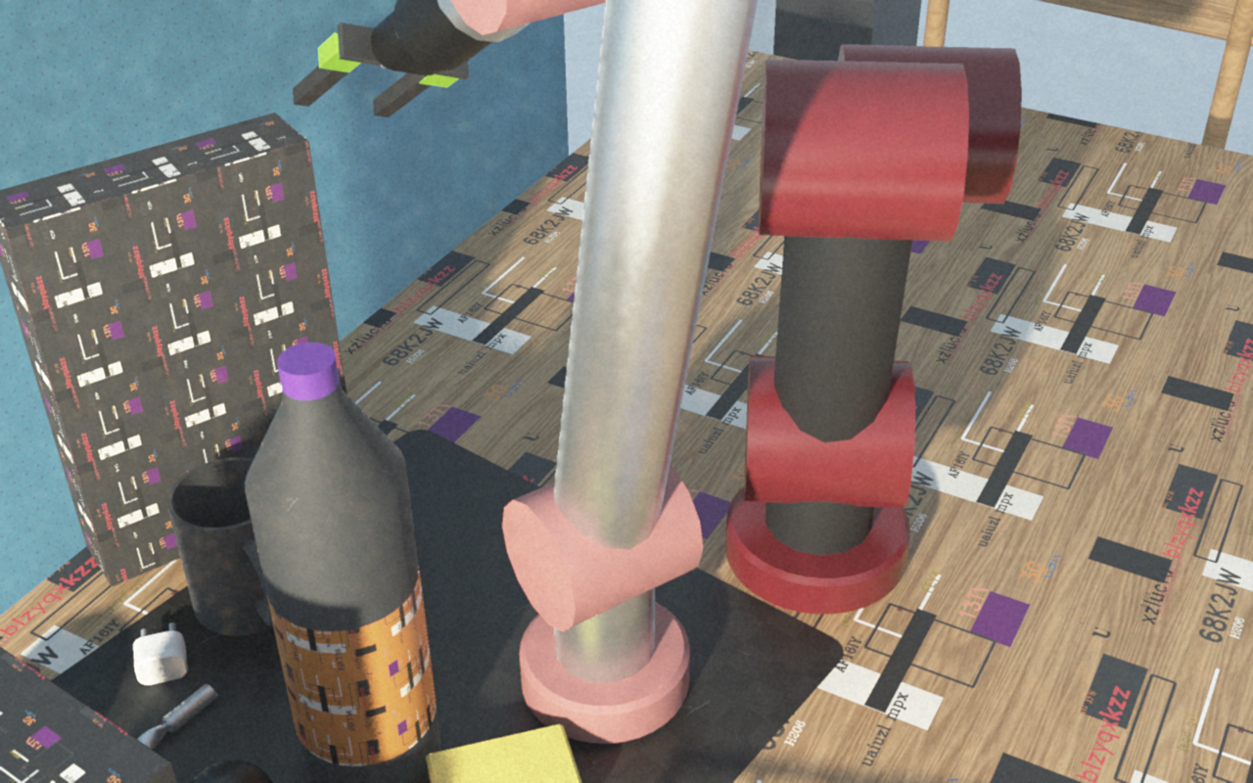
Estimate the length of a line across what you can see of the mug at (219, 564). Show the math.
Actual size ≈ 12.1 cm
Endpoints: (207, 462), (228, 634)
Size in the image = sqrt((228 - 207)^2 + (634 - 462)^2) = 173 px
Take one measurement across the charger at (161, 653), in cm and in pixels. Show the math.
Actual size ≈ 3.4 cm
Endpoints: (134, 659), (185, 648)
Size in the image = sqrt((185 - 134)^2 + (659 - 648)^2) = 52 px
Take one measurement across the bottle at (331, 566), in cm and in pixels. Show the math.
Actual size ≈ 8.5 cm
Endpoints: (263, 575), (416, 556)
Size in the image = sqrt((416 - 263)^2 + (575 - 556)^2) = 154 px
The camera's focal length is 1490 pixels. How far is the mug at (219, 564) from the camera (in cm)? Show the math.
Depth = focal length * actual size / size in the image = 1490 * 12.1 / 173 = 104.2 cm
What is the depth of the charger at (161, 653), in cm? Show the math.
Depth = focal length * actual size / size in the image = 1490 * 3.4 / 52 = 97.4 cm
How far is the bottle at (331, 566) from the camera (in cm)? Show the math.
Depth = focal length * actual size / size in the image = 1490 * 8.5 / 154 = 82.2 cm
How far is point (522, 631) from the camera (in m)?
1.04
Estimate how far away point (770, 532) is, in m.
1.07
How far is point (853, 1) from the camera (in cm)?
214.2
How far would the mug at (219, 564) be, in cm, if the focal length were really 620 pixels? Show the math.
Depth = focal length * actual size / size in the image = 620 * 12.1 / 173 = 43.4 cm
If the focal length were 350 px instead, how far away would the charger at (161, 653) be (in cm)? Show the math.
Depth = focal length * actual size / size in the image = 350 * 3.4 / 52 = 22.9 cm
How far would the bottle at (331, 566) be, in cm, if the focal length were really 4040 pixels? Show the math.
Depth = focal length * actual size / size in the image = 4040 * 8.5 / 154 = 223.0 cm
